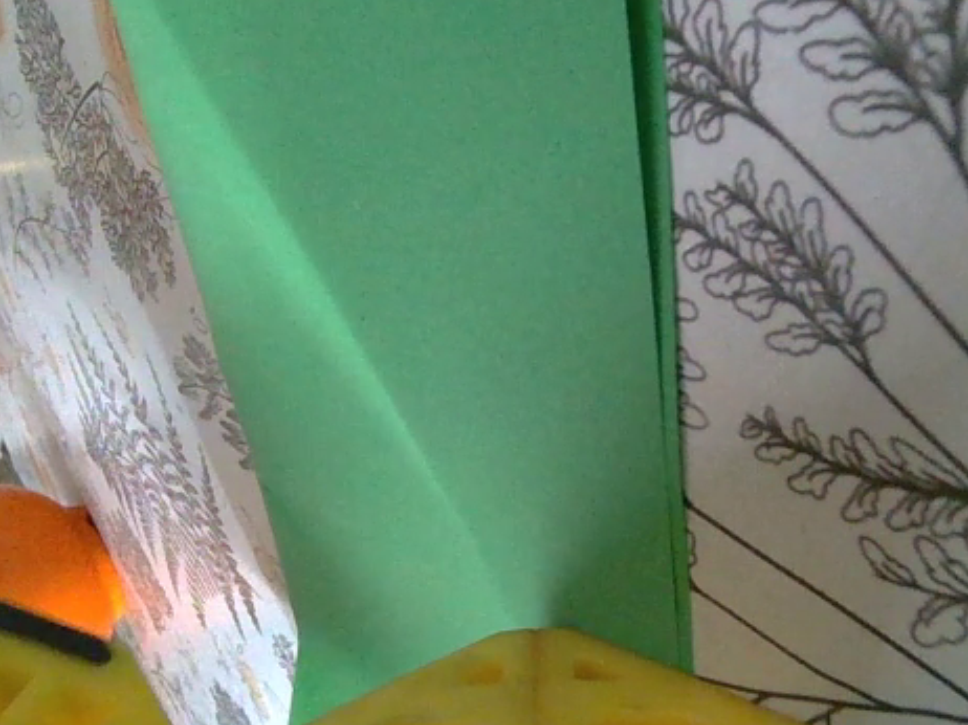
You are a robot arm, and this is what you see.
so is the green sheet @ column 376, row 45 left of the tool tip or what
yes
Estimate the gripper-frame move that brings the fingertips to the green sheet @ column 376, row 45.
left 1.6 cm, up 6.6 cm, forward 1.5 cm
